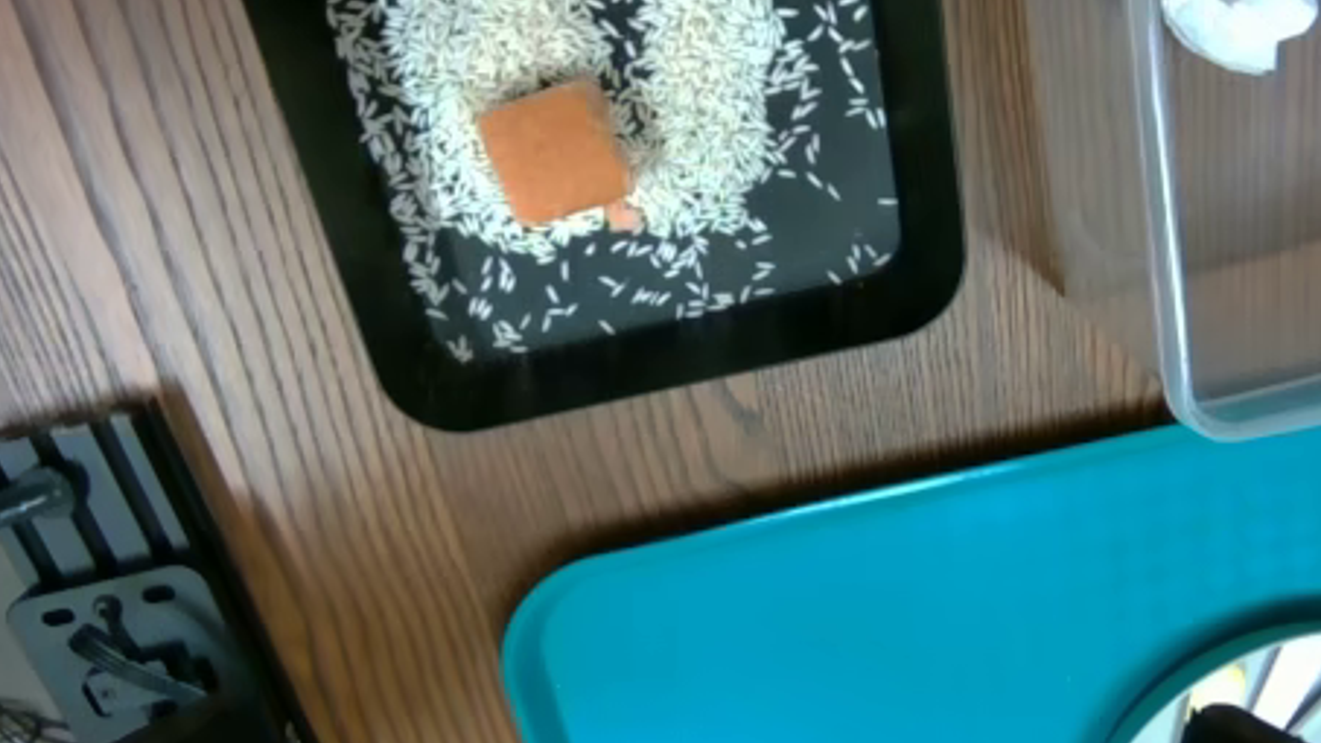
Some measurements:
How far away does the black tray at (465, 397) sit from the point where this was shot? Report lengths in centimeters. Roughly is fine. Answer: ~32 cm
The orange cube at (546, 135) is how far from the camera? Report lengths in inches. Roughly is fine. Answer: ~11 in
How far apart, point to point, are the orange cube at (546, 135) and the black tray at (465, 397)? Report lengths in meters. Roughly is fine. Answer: ~0.10 m
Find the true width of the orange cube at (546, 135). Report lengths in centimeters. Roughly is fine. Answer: ~4 cm
